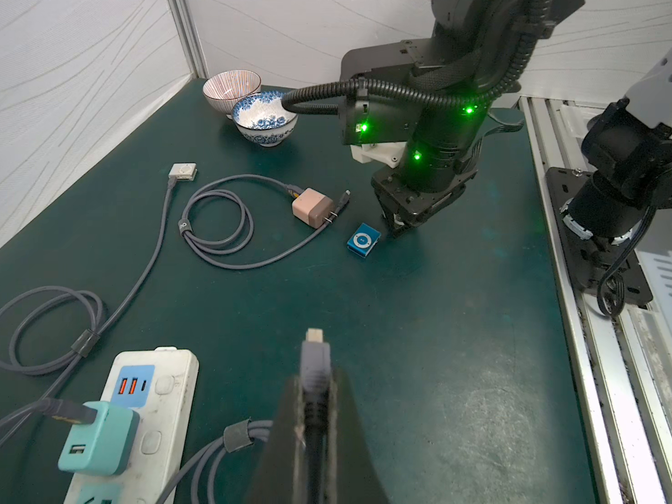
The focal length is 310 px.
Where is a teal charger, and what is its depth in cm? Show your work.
Pixel: (94, 453)
Endpoints: (69, 432), (131, 449)
Apparent span = √((131 − 69)² + (449 − 432)²) = 64 px
Real span ≈ 4.8 cm
Depth = focal length × real span / apparent span = 310 × 4.8 / 64 = 23.2 cm
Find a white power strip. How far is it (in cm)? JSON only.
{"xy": [152, 377], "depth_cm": 28.8}
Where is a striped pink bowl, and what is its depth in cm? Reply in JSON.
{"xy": [231, 85], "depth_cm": 62.7}
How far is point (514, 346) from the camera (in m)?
0.310
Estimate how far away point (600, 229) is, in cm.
35.1
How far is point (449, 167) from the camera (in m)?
0.288
